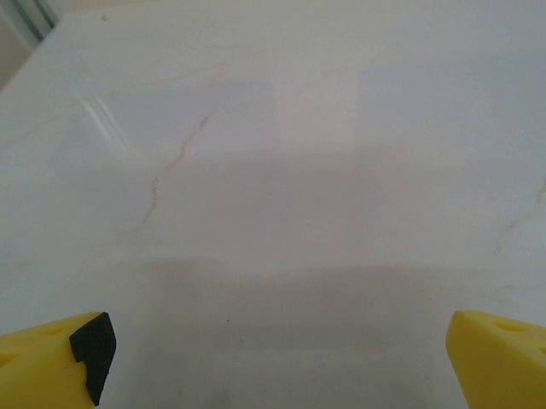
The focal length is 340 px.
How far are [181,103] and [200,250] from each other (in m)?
0.132

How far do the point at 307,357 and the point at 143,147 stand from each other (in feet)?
0.560

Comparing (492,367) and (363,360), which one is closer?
(492,367)

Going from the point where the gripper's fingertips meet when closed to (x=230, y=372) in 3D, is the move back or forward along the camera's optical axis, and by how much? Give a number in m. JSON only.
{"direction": "forward", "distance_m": 0.042}

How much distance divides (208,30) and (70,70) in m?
0.135

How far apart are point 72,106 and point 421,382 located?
304 mm

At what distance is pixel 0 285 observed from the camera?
17.6 cm

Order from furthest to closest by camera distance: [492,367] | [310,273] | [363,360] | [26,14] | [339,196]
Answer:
[26,14] → [339,196] → [310,273] → [363,360] → [492,367]

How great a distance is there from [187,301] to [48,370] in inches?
3.47

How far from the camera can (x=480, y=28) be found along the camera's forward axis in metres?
0.259

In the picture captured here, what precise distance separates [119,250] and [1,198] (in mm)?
107

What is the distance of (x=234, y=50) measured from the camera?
0.289 meters

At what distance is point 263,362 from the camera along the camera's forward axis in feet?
0.447

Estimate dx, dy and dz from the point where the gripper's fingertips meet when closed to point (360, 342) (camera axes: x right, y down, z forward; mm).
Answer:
(34, 22, 42)

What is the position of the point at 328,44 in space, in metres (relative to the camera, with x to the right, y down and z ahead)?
(0.045, -0.131, 0.274)

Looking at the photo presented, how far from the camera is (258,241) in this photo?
0.560 ft

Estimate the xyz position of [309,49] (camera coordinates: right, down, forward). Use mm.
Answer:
(29, -126, 273)

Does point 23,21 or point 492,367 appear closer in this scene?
point 492,367

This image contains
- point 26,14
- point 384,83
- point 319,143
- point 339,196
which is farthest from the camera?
point 26,14

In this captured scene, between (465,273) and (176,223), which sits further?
(176,223)

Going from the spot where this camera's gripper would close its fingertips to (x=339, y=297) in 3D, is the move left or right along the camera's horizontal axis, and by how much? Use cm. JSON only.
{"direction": "right", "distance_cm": 2.8}

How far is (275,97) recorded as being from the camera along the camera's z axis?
9.48 inches

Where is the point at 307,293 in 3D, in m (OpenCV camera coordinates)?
(0.015, 0.040, 0.151)

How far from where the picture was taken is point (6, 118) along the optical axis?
0.275 meters

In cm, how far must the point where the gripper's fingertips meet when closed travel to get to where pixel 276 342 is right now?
5.2

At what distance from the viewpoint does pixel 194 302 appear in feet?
0.511

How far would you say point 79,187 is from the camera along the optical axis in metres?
0.214
